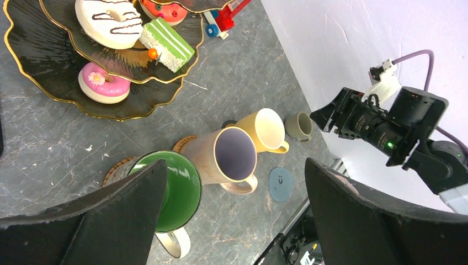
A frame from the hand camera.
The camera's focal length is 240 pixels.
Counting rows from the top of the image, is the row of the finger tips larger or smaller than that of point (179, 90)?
Larger

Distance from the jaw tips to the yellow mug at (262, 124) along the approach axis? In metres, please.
0.223m

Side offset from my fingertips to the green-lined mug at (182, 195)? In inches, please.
2.9in left

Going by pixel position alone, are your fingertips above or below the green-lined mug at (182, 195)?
Above

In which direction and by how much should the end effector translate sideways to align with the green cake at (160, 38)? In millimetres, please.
95mm left

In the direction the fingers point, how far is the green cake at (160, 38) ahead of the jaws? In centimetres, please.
20.4cm

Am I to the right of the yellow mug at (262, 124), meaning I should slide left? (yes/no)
No

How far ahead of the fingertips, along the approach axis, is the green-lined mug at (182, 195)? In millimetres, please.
65mm

